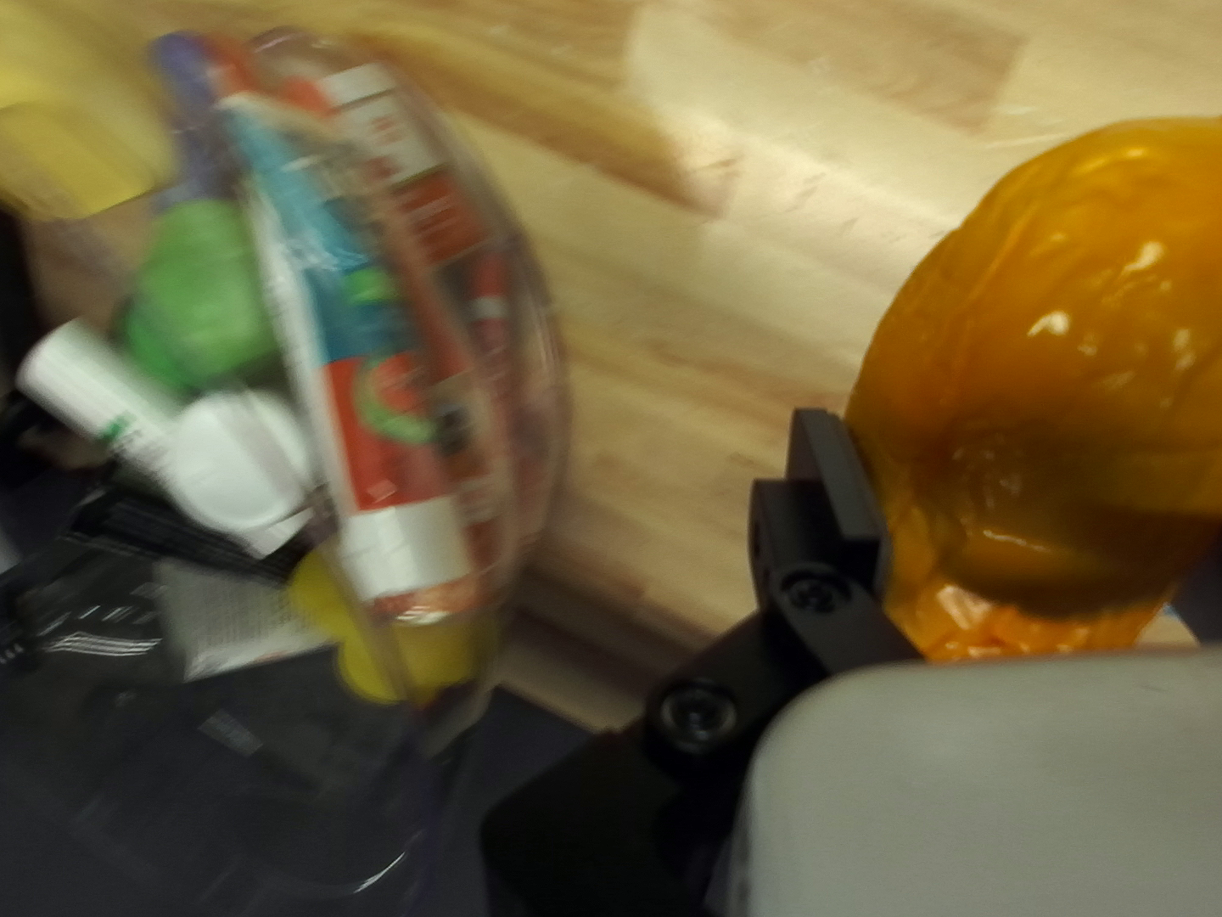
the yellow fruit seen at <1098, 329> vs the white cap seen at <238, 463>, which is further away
the white cap
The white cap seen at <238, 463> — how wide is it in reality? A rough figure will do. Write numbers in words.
five centimetres
